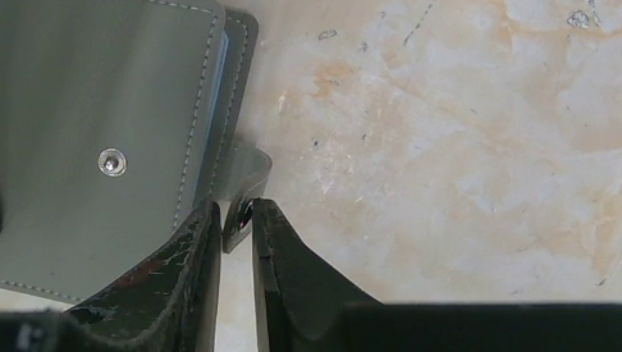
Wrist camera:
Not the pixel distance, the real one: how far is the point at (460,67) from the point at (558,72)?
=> 1.4 inches
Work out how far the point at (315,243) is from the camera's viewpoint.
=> 8.0 inches
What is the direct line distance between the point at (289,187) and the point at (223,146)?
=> 1.2 inches
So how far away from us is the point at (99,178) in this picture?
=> 6.3 inches
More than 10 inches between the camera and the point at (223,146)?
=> No
